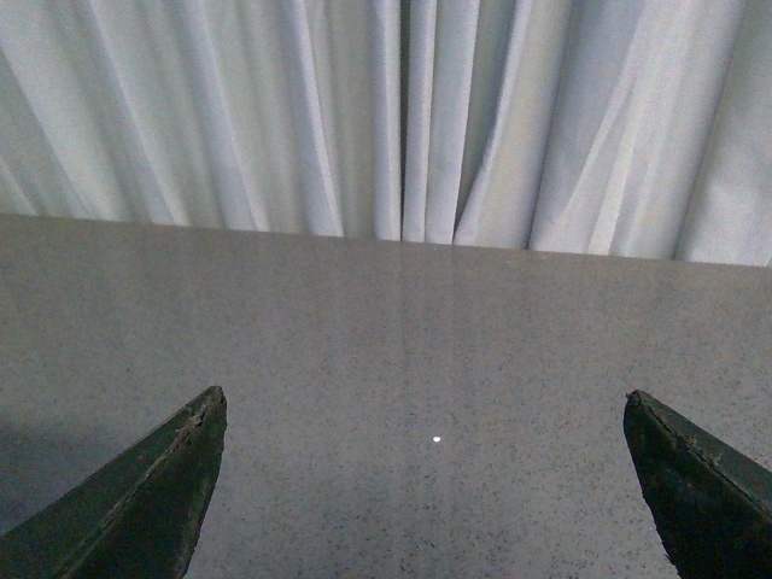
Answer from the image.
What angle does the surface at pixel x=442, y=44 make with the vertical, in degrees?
6 degrees
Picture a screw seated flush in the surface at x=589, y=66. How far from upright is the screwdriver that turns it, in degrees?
86 degrees
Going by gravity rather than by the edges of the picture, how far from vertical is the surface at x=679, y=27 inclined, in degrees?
4 degrees
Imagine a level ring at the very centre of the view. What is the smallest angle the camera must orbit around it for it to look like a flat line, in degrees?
31 degrees
